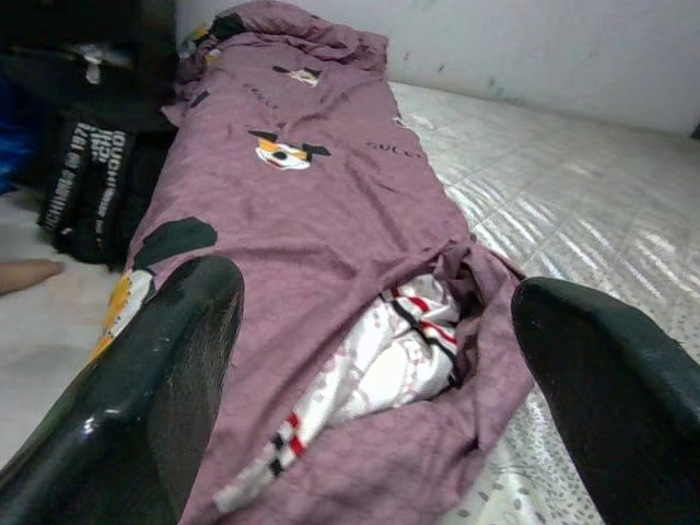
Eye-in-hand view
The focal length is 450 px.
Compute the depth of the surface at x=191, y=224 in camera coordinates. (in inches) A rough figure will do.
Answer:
The surface at x=191, y=224 sits about 20 in away.
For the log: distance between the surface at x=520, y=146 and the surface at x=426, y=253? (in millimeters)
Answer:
Somewhere around 830 mm.
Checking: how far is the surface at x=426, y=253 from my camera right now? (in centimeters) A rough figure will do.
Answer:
40 cm from the camera.
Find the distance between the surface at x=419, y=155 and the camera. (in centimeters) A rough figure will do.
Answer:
Maybe 83 cm.
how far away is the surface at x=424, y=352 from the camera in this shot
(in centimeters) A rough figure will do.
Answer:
It's about 36 cm away.
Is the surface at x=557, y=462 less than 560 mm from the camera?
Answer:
yes
